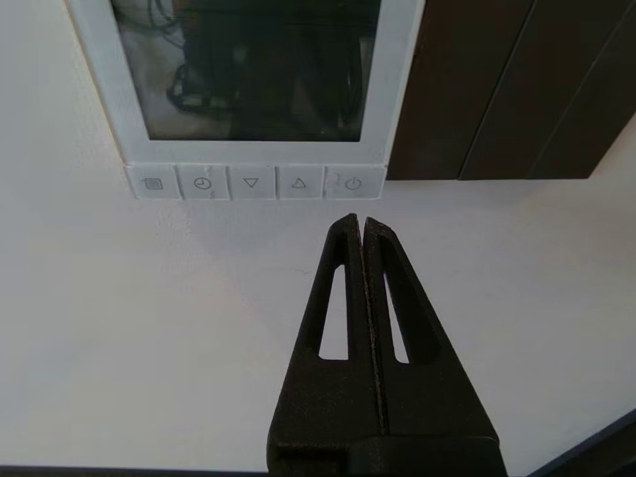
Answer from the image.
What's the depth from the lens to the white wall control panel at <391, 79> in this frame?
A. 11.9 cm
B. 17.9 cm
A
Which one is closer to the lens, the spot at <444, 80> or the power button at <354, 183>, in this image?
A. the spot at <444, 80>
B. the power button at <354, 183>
A
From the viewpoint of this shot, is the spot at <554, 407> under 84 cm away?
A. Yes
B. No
A
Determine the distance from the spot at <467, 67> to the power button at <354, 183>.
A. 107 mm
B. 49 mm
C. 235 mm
B
